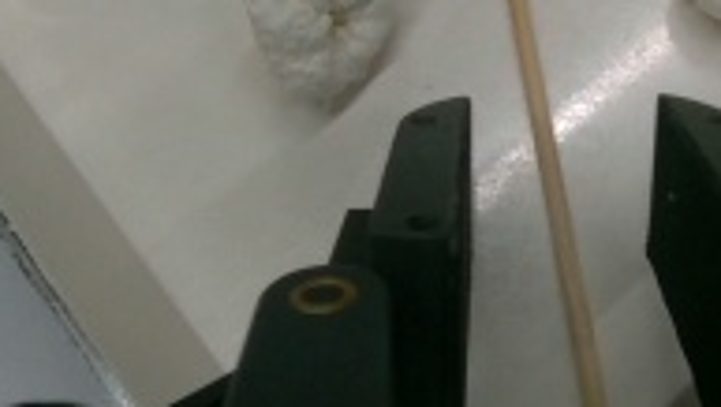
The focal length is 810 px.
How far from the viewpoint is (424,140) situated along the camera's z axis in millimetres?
88

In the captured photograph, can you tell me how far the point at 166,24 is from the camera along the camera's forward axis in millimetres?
136

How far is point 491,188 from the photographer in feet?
0.394

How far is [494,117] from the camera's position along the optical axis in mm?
123

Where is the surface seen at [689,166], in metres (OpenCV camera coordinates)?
(0.035, -0.004, 0.082)

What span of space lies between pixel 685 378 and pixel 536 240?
2.8 centimetres

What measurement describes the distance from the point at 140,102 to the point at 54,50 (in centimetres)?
1.8

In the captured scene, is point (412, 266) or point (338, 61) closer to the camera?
point (412, 266)

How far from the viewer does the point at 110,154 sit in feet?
0.429

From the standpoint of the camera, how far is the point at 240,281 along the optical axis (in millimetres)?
122

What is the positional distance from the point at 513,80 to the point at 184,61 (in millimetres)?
53

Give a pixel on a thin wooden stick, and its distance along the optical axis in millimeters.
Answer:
[517, 28], 125 millimeters

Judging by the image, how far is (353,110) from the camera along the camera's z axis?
127 millimetres

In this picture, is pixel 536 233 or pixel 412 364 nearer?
pixel 412 364

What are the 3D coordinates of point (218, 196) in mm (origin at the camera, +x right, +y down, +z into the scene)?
(-21, -1, 126)

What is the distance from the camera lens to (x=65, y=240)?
0.385 ft

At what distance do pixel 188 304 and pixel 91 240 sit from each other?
16 millimetres

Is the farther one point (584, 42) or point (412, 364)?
point (584, 42)
